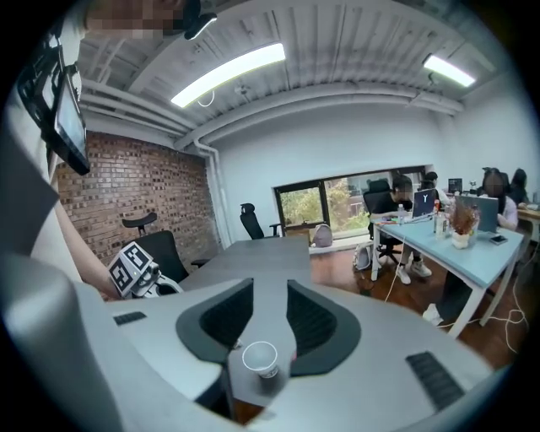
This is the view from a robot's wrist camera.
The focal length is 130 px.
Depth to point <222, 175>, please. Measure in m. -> Around 2.36 m.
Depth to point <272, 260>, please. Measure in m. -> Around 0.81 m.
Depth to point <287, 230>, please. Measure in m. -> Around 2.36 m.
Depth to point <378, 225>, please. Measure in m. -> Around 0.99 m.
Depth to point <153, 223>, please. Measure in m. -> Around 1.28 m.
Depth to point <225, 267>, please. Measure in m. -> Around 0.81 m.
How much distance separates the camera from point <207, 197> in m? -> Its depth is about 2.43 m.
